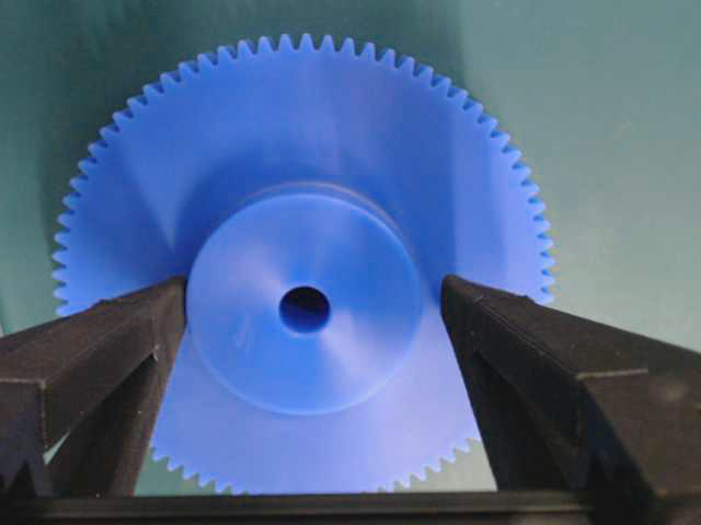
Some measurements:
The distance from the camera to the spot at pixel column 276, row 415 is eighteen centimetres.
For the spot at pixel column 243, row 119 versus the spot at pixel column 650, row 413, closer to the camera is the spot at pixel column 650, row 413.
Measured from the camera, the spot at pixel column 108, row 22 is seventeen centimetres away.
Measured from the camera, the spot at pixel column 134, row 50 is seventeen centimetres away.
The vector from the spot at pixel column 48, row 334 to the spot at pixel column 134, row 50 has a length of nine centimetres.
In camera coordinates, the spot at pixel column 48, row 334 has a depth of twelve centimetres.
